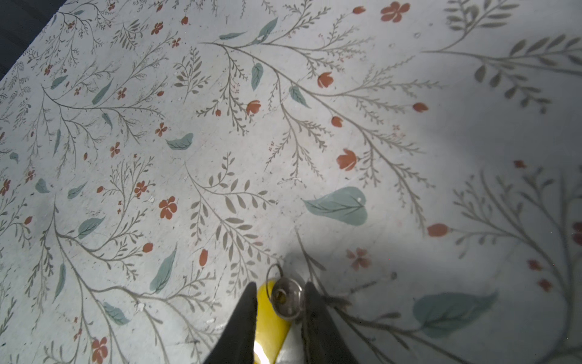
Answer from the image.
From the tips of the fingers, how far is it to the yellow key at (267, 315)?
It's 1.9 centimetres.
